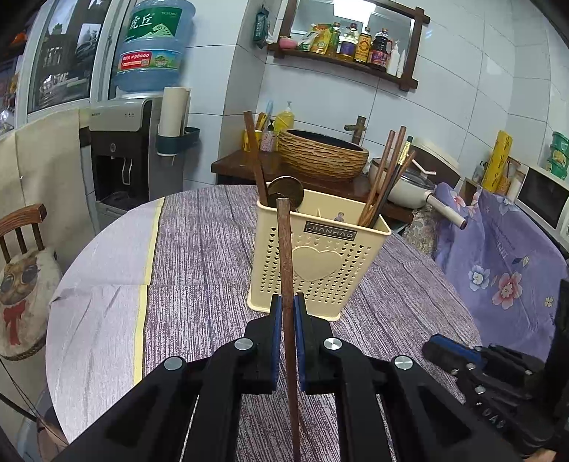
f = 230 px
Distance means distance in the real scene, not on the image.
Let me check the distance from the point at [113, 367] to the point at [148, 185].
26.8 inches
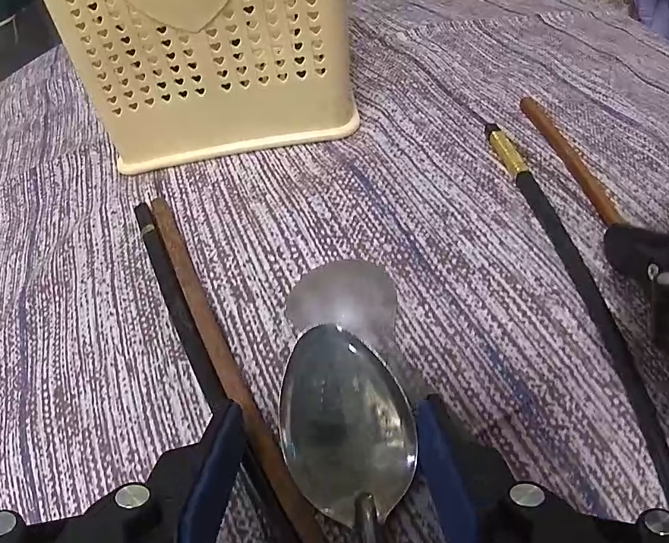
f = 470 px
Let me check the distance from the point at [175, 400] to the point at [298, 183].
4.3 inches
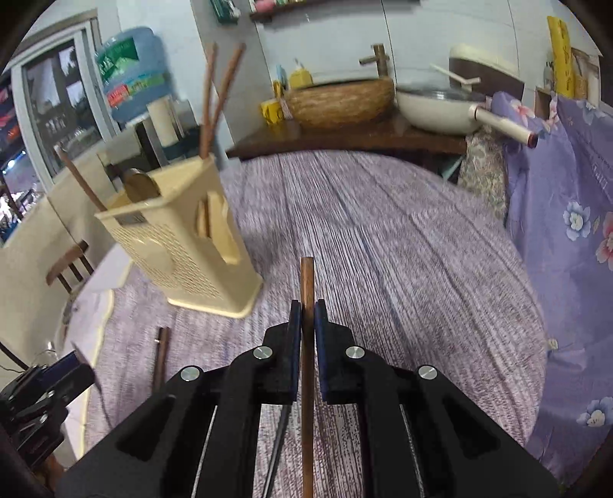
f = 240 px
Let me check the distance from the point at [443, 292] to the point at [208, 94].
11.5 inches
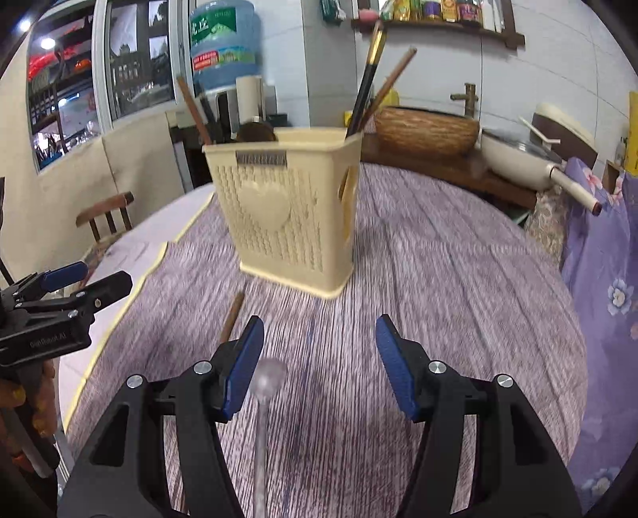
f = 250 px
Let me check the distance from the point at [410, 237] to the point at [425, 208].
4.3 inches
